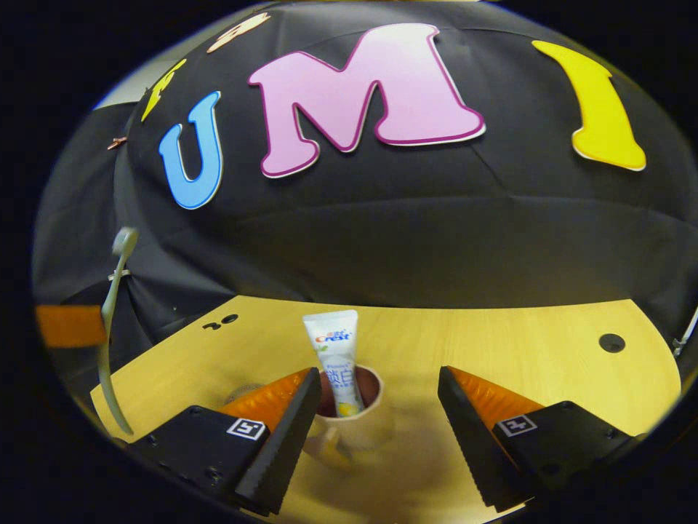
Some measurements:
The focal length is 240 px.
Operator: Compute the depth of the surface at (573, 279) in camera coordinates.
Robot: 26.3cm
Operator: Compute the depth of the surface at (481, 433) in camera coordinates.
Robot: 5.6cm
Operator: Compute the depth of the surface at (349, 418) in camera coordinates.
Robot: 15.1cm
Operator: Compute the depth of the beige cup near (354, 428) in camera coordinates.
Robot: 15.2cm
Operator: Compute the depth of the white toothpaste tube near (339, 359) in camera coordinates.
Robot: 17.9cm
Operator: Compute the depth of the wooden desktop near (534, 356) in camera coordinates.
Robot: 21.7cm
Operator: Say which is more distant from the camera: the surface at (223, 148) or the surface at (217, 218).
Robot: The surface at (217, 218)
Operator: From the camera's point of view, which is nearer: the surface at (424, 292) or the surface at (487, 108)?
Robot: The surface at (487, 108)
